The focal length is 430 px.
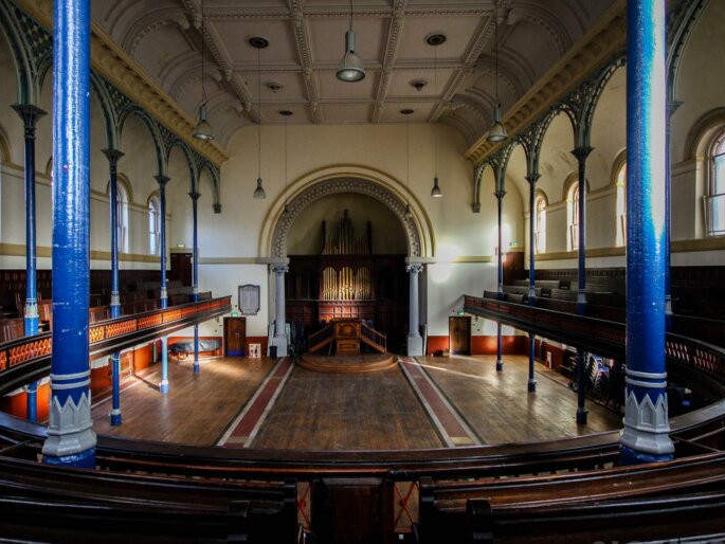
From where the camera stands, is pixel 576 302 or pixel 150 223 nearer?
pixel 576 302

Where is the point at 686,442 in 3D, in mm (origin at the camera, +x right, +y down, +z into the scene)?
(2340, 1239, 3222)

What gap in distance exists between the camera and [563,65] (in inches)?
422

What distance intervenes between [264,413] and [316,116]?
12021 millimetres

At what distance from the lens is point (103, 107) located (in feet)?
33.9

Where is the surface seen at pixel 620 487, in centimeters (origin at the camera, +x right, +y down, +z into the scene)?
(129, 108, 221)

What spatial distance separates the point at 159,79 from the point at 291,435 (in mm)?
10805

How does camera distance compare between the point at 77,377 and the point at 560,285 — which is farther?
the point at 560,285

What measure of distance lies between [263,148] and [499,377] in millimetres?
13405

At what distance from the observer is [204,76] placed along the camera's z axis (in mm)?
14112

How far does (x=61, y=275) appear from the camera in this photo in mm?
3001

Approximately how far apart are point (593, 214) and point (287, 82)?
37.3ft

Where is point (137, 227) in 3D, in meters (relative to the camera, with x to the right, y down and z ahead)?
(-9.20, -1.83, 17.07)

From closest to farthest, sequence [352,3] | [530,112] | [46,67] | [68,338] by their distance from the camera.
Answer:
[68,338] < [46,67] < [352,3] < [530,112]

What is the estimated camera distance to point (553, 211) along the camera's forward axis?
56.7 ft

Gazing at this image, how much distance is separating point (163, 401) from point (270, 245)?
27.6 ft

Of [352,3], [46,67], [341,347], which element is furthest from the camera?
[341,347]

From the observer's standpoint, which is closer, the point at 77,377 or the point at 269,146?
the point at 77,377

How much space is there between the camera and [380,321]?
2103 centimetres

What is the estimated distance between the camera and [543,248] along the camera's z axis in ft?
60.3

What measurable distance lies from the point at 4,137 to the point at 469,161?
16.2 m

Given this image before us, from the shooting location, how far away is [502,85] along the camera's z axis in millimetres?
14456

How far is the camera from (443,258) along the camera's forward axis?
19085 mm
